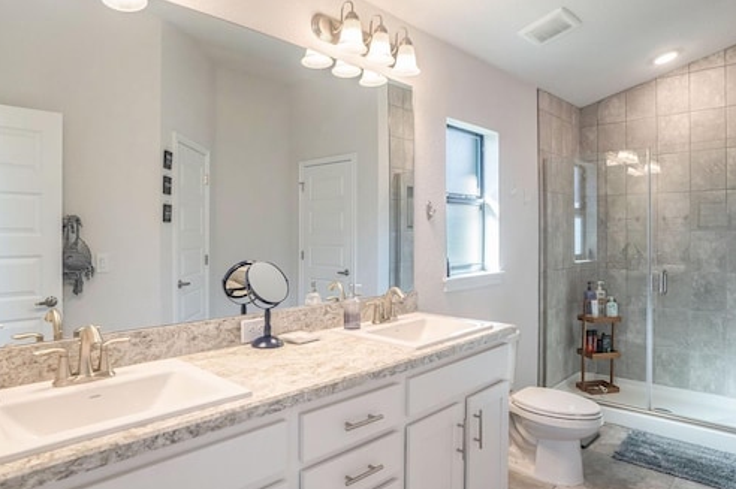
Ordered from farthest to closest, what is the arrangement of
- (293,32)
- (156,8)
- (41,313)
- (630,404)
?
(630,404) > (293,32) > (156,8) > (41,313)

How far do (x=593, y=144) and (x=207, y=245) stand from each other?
3518mm

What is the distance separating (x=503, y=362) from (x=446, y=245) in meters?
0.85

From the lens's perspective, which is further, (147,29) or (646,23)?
(646,23)

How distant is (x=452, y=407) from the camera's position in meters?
1.71

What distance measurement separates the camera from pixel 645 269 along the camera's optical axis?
3.61m

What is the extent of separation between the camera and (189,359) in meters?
1.48

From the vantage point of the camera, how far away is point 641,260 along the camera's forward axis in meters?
3.65

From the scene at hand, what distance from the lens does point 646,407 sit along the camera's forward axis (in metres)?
3.25

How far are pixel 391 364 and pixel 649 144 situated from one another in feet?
10.9

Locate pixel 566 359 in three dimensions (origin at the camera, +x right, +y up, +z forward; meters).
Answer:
(1.60, -0.93, 3.77)

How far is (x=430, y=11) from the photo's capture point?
2.32 meters

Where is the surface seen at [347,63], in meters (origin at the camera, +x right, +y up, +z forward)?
(-0.09, 0.82, 2.10)

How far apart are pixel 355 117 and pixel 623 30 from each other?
184 centimetres

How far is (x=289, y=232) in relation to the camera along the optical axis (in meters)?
1.90

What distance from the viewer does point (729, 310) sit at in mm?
3361

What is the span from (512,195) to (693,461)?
1864 millimetres

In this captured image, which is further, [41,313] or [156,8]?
[156,8]

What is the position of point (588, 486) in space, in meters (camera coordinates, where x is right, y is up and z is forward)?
(1.12, -1.23, 2.38)

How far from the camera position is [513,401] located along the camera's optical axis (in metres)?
2.48

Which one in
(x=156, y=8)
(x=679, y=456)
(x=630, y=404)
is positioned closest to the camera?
(x=156, y=8)

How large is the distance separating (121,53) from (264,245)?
786 mm
